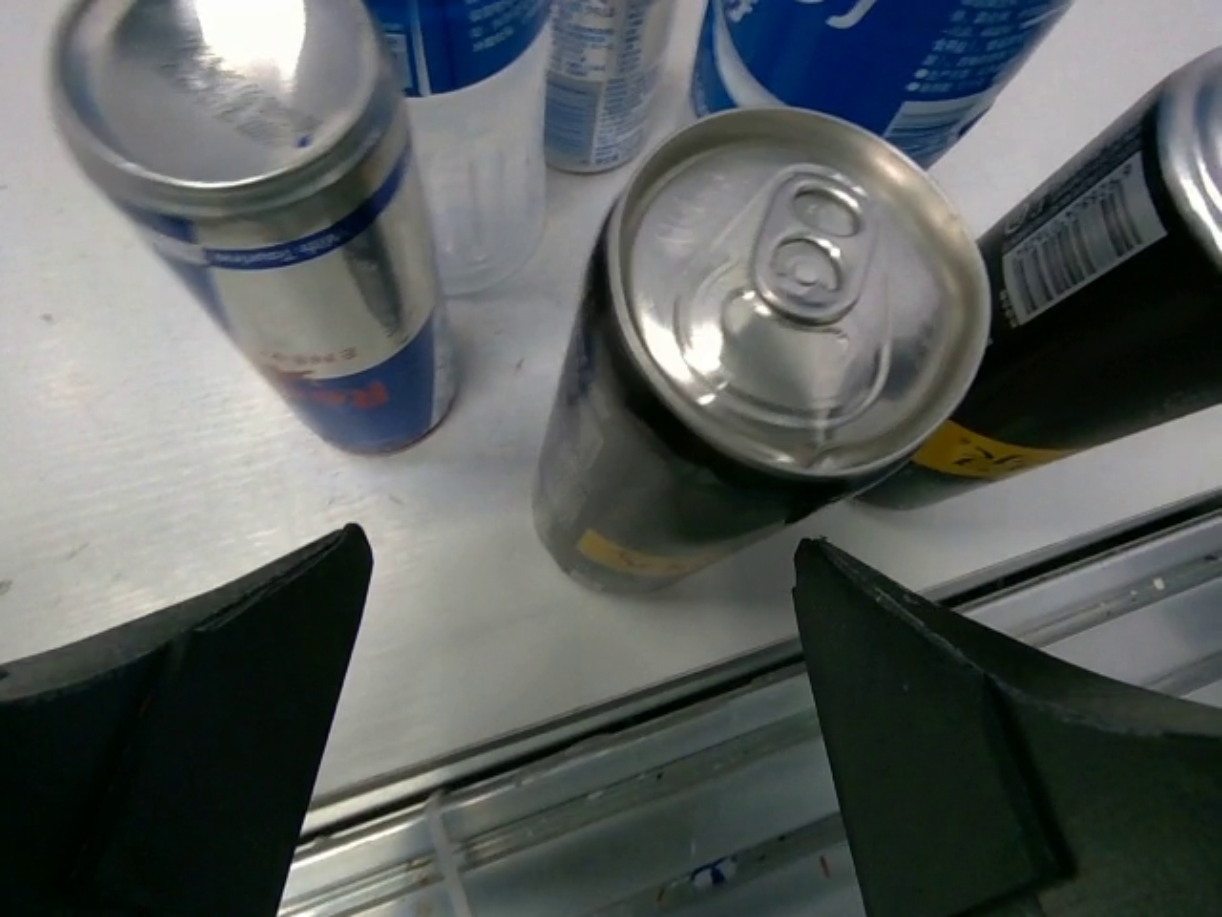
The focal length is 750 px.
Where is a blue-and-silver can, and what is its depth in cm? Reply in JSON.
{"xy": [909, 71], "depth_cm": 12.6}
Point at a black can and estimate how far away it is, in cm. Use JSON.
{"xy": [1104, 262], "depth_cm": 13.0}
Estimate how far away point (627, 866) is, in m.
0.212
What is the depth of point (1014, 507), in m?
0.257
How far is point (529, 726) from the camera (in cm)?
21.9
